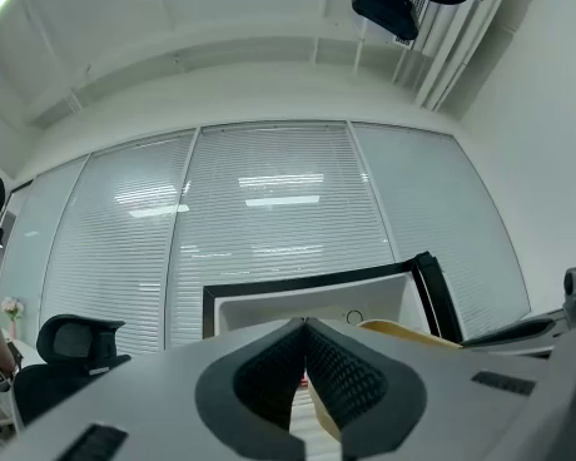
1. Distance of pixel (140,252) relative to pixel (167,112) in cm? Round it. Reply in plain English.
Pixel (167,112) and pixel (140,252) sit about 121 cm from each other.
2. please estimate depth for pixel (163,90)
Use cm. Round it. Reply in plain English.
The camera sees pixel (163,90) at a depth of 143 cm.
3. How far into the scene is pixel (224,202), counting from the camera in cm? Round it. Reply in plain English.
Pixel (224,202) lies at roughly 93 cm from the camera.
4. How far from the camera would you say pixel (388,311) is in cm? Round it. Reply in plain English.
Pixel (388,311) has a depth from the camera of 40 cm.
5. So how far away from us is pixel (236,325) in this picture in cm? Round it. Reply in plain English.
The camera sees pixel (236,325) at a depth of 34 cm.
